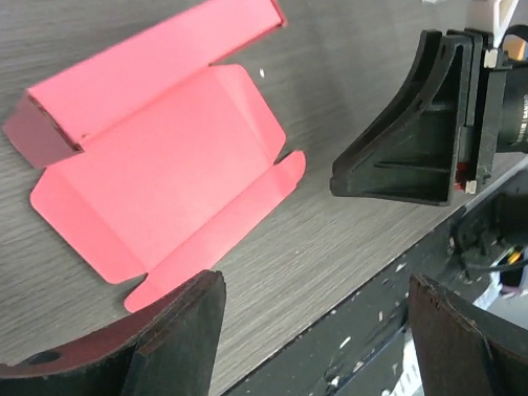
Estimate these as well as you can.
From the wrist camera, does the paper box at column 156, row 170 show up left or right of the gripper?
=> left
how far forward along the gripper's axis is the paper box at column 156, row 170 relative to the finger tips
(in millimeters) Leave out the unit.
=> 105
